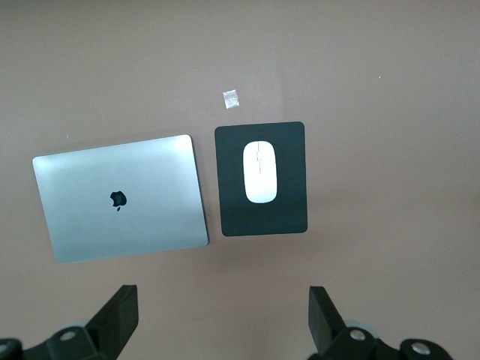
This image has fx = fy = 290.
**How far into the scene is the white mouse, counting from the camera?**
20.8 inches

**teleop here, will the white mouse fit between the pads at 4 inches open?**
yep

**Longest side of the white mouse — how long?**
4.5 inches

